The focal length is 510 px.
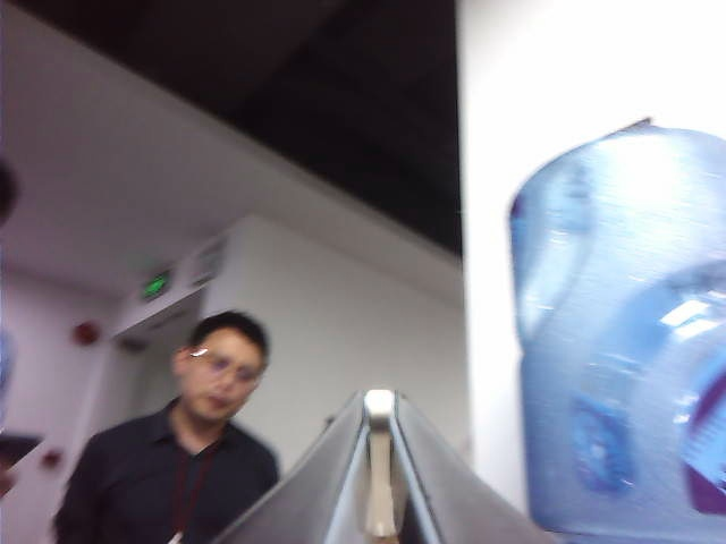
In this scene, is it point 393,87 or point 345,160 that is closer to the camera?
point 393,87

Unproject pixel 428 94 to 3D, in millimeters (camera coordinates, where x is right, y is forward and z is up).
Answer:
(299, 2637, 900)

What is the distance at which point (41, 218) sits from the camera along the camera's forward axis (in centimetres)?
276.0

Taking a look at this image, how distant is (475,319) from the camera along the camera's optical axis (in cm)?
68.8

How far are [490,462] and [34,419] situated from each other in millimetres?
3161

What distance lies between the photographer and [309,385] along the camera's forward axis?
96.67 inches

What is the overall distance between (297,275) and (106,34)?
141.2 cm

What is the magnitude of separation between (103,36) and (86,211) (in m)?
0.877

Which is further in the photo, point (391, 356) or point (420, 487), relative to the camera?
point (391, 356)

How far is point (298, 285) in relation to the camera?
8.736ft

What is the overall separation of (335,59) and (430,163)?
2.900ft

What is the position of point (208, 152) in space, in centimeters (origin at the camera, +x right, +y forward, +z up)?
(-72.5, 232.6, 53.3)

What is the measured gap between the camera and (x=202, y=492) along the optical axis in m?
1.004

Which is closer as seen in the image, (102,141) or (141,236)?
(102,141)

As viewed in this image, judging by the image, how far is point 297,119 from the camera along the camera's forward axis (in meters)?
2.778

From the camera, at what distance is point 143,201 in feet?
8.626

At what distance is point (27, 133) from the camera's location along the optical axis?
7.379 feet
